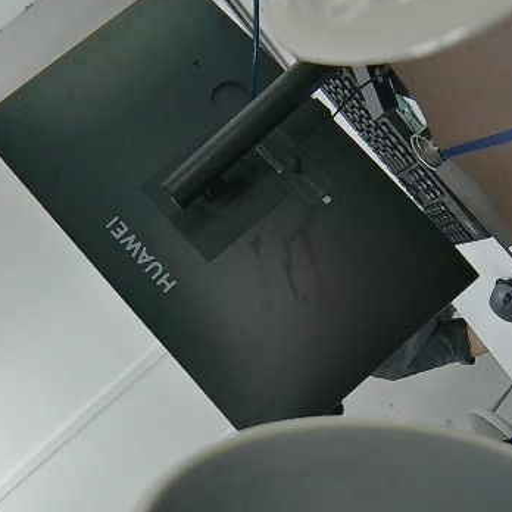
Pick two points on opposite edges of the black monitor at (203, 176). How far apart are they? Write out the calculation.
True size ≈ 52.8 cm
Endpoints: (83, 39), (374, 370)
Size in the image = √((374 − 83)² + (370 − 39)²) = 441 px
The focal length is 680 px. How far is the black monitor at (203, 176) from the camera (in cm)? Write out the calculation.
Depth = focal length × true size / size in the image = 680 × 52.8 / 441 = 81.4 cm
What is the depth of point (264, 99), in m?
0.690
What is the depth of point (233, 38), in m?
0.811
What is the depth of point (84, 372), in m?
2.499
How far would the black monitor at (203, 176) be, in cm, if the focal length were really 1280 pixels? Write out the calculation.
Depth = focal length × true size / size in the image = 1280 × 52.8 / 441 = 153.3 cm
